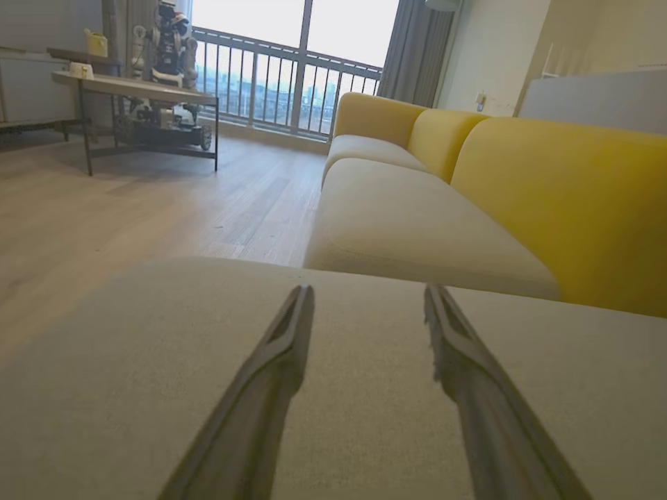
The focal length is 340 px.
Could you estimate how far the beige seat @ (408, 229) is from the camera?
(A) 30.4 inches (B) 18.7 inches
(A)

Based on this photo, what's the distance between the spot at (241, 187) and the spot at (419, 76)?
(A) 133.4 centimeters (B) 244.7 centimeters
(B)

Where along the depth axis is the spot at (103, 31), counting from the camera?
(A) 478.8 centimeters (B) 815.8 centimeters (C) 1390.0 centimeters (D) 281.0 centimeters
(D)

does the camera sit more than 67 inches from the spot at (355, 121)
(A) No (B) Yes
(B)

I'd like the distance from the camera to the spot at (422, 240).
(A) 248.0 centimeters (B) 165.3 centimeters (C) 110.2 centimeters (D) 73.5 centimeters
(D)

